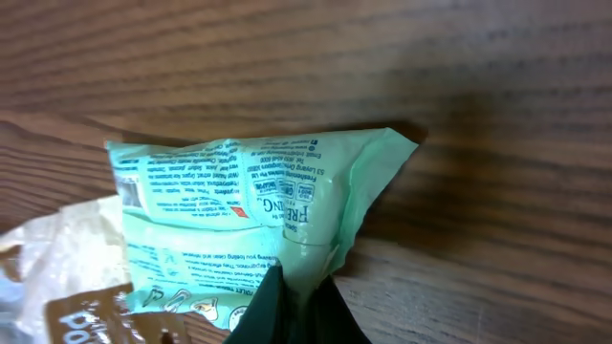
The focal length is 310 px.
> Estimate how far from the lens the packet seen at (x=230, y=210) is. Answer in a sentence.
The depth at the packet seen at (x=230, y=210) is 114 millimetres.
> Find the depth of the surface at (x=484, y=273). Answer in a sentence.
From where the picture was taken, the surface at (x=484, y=273) is about 101 millimetres away.
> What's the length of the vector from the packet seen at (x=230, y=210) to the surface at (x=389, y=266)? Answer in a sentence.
Taking depth into account, the packet seen at (x=230, y=210) and the surface at (x=389, y=266) are 61 millimetres apart.
